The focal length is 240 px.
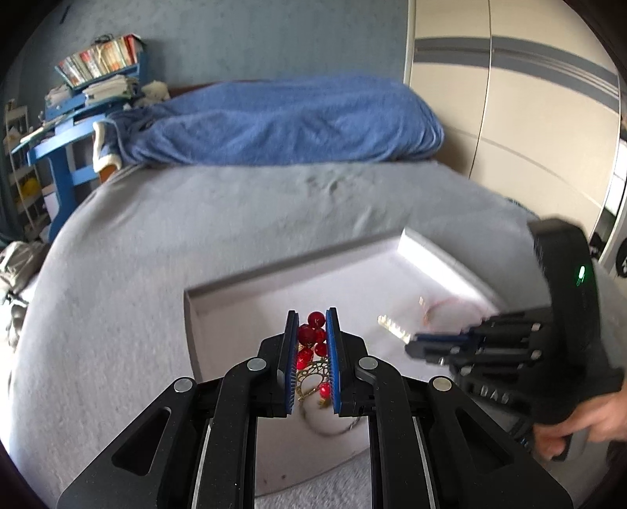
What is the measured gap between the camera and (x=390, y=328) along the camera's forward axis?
22.8 cm

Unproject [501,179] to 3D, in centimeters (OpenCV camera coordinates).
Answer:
(110.5, -46.6, 104.6)

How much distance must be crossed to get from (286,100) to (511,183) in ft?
4.170

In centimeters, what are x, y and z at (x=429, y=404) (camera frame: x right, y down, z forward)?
(3.6, 4.5, 5.8)

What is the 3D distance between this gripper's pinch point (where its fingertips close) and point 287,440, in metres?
0.099

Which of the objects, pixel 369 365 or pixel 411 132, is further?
pixel 411 132

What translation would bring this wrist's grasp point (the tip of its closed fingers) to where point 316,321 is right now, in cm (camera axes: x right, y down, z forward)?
(0.2, -0.1, -0.4)

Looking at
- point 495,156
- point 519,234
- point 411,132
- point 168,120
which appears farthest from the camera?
point 495,156

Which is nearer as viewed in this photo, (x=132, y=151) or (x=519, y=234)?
(x=519, y=234)

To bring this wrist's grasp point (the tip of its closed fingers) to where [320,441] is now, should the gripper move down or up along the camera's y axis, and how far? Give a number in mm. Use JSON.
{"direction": "down", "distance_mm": 97}

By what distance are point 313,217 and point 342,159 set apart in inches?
19.55

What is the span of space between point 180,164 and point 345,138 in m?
0.590

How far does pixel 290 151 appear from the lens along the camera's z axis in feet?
2.514

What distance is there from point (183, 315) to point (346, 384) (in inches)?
6.46

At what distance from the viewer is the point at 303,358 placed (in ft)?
0.395

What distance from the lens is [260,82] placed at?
2.816 ft

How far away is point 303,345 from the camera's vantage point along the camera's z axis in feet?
0.395

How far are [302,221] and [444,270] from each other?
238 millimetres

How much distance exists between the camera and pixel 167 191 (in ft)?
1.660

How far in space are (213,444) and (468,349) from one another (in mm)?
166

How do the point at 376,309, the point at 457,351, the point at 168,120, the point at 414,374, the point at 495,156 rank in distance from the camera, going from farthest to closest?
the point at 495,156 > the point at 168,120 > the point at 376,309 > the point at 414,374 > the point at 457,351

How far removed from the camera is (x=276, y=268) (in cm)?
25.0

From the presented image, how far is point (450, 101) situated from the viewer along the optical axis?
3.953ft

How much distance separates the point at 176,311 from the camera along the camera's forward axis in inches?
8.96

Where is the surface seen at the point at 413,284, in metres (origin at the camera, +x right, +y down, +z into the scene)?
(0.124, 0.032, 0.282)

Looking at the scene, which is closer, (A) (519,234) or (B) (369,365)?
(B) (369,365)

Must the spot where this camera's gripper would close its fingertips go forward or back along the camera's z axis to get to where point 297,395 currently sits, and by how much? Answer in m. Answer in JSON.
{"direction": "forward", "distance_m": 0.039}
